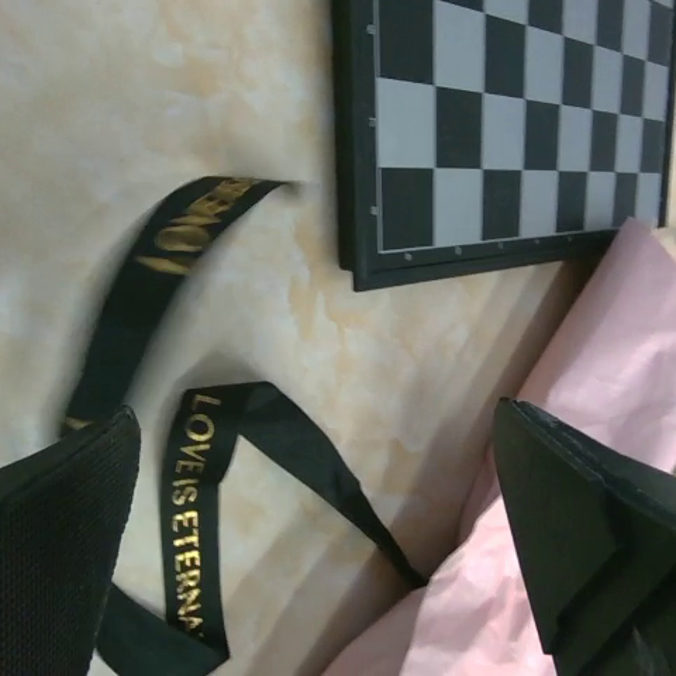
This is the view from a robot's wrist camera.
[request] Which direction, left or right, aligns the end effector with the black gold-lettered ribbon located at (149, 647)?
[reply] left
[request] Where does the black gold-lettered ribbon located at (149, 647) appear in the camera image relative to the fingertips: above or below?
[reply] below
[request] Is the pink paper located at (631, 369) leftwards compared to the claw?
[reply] nope
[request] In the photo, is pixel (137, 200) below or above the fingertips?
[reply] above
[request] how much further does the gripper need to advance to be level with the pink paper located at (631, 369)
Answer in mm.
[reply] 107
